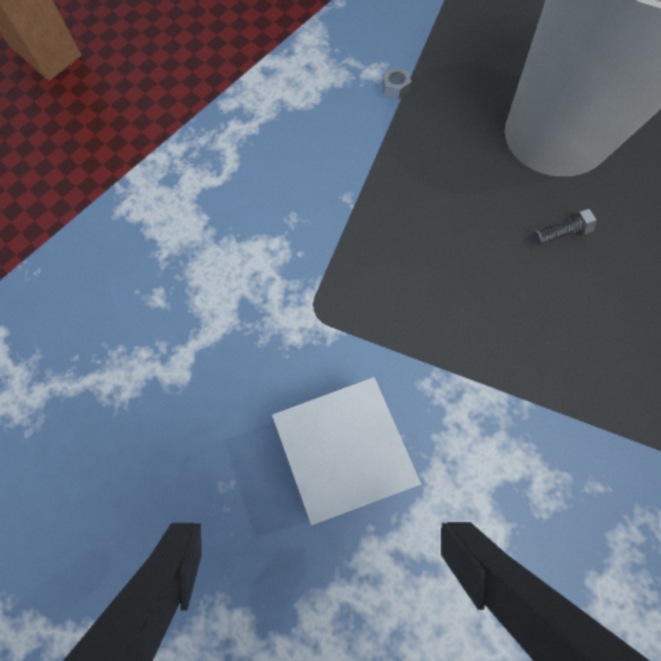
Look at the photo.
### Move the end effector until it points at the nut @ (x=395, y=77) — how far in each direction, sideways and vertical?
Adjust 2.6 in right and 8.5 in up.

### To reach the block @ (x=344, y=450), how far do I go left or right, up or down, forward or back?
Estimate: 0.6 in right, 0.4 in up and 2.2 in forward.

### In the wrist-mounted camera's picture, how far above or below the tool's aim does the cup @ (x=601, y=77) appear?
It's 6.7 in up.

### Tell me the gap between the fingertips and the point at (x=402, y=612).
4.3 in from the fingertips.

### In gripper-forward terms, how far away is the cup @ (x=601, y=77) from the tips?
3.1 in from the fingertips.

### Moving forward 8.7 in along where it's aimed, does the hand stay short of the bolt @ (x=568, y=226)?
no

